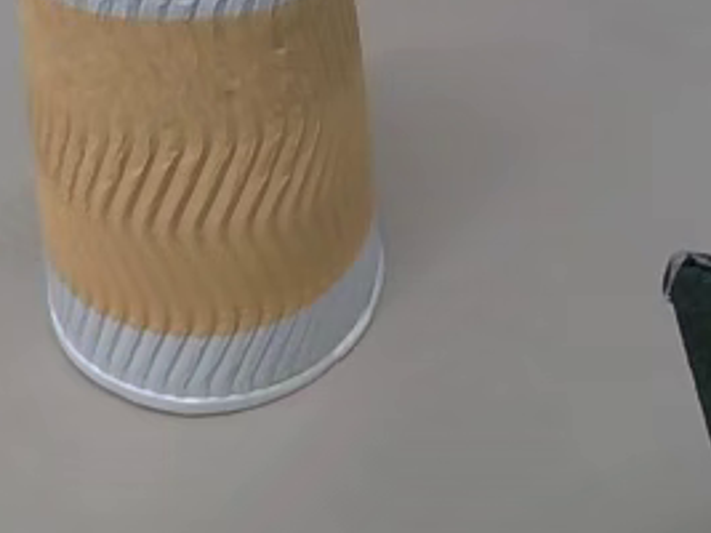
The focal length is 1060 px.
(1) What's the distance from my viewpoint to the spot at pixel (x=446, y=222)? Use millimetres. No need to be exact. Return JSON.
Solution: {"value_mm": 229}
(2) So how far away from us is the spot at pixel (x=568, y=161) in this picture? Use millimetres. No need to be exact. Return JSON.
Solution: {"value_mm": 242}
(3) What's the camera's distance to the spot at pixel (x=302, y=193)? Use millimetres. No need to be exact. Return JSON.
Solution: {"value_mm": 178}
(4) Which is nearer to us in this shot, the spot at pixel (x=209, y=51) or the spot at pixel (x=691, y=102)? Return JSON.
Solution: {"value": "spot at pixel (x=209, y=51)"}
(5) What distance separates the spot at pixel (x=414, y=419) from the camera? Use millimetres. No need to be exact. Return JSON.
Solution: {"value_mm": 196}
(6) Tell me how far into the scene the spot at pixel (x=509, y=390) sits, measured from the camera. Use millimetres. No need to be exact. Return JSON.
Solution: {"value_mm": 201}
(7) need distance the spot at pixel (x=509, y=390) to the spot at pixel (x=568, y=161)
Use millimetres. No need to be exact. Return JSON.
Solution: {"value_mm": 65}
